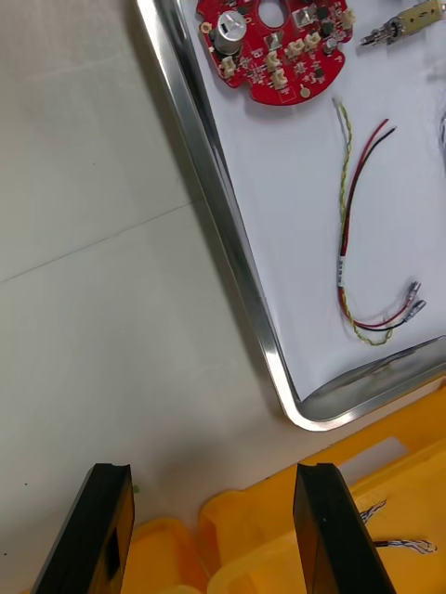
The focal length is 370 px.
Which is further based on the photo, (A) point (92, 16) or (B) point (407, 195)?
(B) point (407, 195)

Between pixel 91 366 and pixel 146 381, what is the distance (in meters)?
0.040

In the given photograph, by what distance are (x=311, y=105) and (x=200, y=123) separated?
0.081 meters

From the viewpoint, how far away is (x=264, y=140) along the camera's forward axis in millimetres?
241

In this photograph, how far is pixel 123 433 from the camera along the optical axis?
27.4 centimetres

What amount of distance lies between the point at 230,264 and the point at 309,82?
0.122 m

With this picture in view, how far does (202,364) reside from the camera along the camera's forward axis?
0.901ft

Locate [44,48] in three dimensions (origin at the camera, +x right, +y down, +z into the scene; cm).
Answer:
(-9.5, -13.7, 20.1)

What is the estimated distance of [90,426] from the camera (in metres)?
0.267

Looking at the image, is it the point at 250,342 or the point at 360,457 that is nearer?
the point at 250,342

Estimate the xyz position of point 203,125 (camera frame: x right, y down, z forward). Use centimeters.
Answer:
(-0.7, -10.1, 21.6)

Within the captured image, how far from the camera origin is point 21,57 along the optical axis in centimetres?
19.9

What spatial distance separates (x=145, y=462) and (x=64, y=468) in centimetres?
5.9

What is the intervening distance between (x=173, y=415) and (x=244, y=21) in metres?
0.265

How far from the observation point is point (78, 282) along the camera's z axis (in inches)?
9.41

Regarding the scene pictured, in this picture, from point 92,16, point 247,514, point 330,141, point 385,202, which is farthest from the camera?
point 247,514

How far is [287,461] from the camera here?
0.320 metres

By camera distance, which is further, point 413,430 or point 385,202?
point 413,430

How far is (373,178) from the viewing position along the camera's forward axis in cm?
26.5

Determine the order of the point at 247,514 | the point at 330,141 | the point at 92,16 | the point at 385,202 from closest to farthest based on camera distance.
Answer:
the point at 92,16
the point at 330,141
the point at 385,202
the point at 247,514

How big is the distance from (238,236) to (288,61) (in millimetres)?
109

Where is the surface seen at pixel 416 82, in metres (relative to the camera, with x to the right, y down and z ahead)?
(0.141, -0.150, 0.253)

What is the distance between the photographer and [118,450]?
0.908ft
